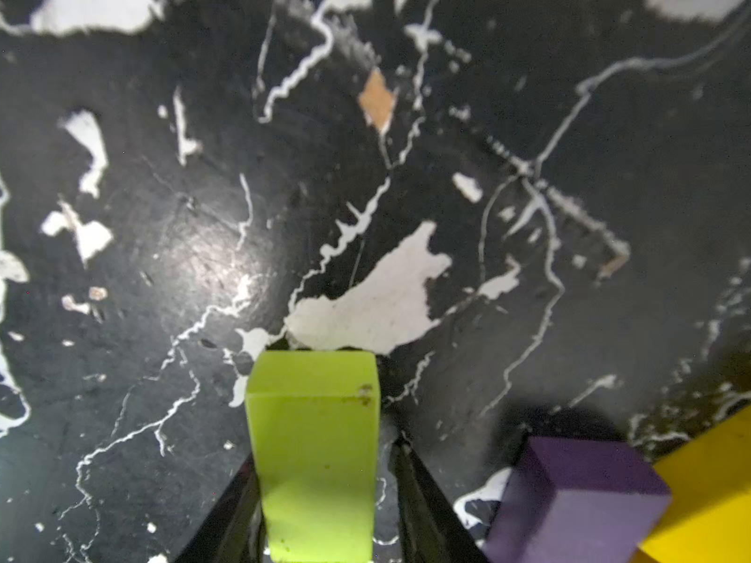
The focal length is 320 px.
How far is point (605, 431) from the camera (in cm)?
8.6
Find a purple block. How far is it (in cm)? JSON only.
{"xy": [578, 501], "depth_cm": 7.6}
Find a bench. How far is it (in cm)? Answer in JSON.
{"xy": [188, 243], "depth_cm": 6.9}
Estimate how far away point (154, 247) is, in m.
0.070
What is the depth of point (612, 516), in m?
0.077
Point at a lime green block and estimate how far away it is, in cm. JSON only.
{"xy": [313, 453], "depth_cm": 7.0}
